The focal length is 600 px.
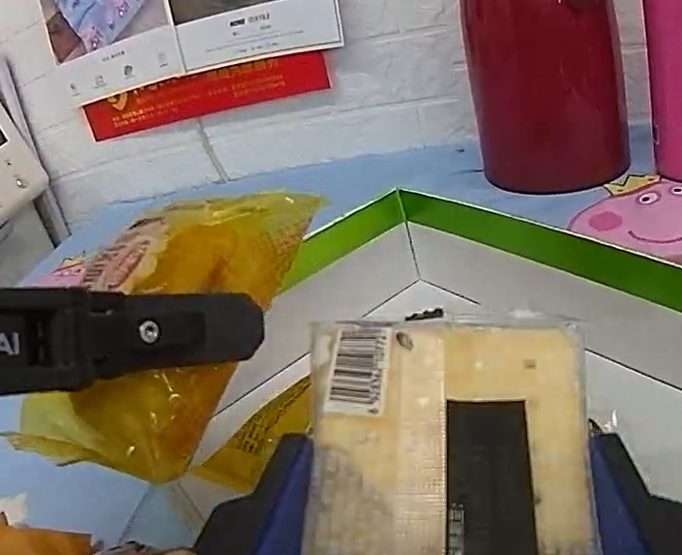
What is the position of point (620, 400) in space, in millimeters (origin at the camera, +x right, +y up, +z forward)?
(132, -59, 257)

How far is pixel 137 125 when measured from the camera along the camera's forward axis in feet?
2.363

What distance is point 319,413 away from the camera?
12.6 cm

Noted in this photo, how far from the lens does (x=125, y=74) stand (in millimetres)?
669

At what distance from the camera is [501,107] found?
470mm

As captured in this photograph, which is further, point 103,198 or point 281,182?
point 103,198

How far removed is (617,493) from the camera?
0.281 feet

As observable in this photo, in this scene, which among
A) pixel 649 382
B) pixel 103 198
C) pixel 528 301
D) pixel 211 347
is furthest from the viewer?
pixel 103 198

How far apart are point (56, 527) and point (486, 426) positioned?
289mm

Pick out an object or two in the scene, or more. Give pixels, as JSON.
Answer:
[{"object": "clear cake packet", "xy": [456, 463]}]

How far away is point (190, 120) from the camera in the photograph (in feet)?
2.303

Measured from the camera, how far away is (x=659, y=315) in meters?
0.239

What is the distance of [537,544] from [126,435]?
0.338 ft

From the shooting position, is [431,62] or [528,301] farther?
[431,62]

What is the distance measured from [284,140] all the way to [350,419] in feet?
1.941

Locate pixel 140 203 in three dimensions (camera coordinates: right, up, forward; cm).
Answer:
(-27.3, 9.9, 76.9)

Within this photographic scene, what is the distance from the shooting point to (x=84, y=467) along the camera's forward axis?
0.334 meters

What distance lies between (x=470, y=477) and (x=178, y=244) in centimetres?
10.0
